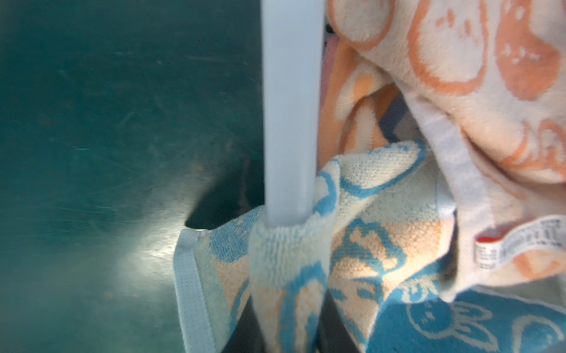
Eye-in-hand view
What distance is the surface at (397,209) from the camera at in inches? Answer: Depth: 3.9in.
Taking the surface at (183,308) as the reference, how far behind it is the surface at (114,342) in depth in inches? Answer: It's 2.9in farther away.
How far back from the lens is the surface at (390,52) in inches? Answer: About 3.6in.
